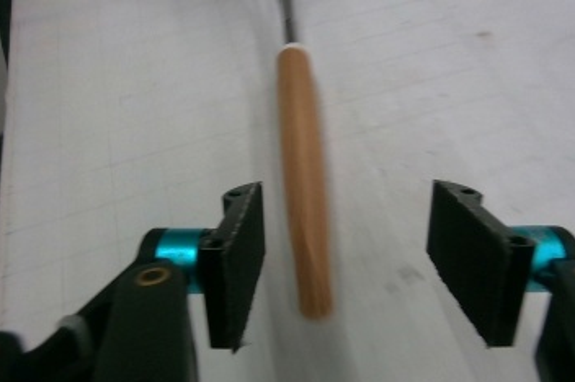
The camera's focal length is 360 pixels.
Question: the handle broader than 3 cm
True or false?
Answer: False

